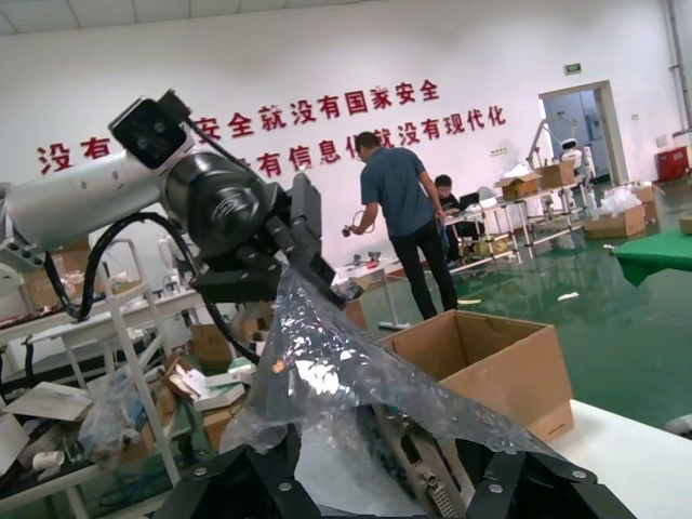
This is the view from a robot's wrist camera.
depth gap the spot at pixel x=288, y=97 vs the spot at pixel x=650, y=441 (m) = 4.36
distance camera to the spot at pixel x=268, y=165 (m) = 4.88
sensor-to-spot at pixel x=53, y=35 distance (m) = 4.18
